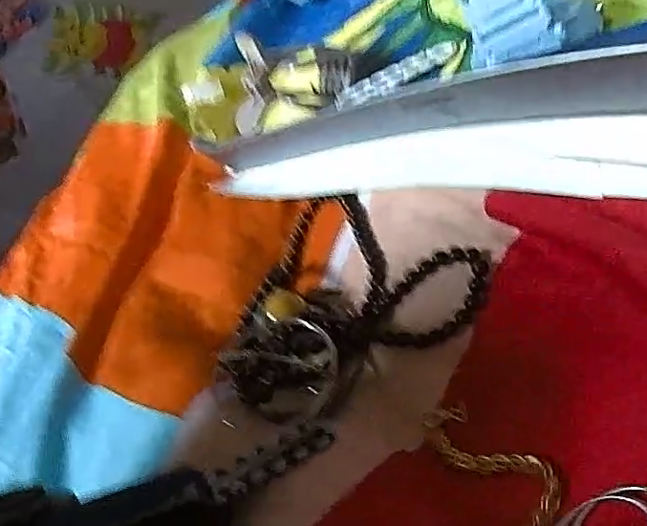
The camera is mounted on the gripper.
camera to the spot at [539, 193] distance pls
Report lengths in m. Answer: About 0.19 m.
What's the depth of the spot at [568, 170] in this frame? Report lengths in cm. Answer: About 18 cm.
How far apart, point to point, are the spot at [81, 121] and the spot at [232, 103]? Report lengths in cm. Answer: About 189 cm.
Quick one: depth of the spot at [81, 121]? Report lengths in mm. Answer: About 1986 mm.
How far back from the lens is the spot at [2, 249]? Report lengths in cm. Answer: About 191 cm.
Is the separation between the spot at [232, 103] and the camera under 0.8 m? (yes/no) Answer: Yes.
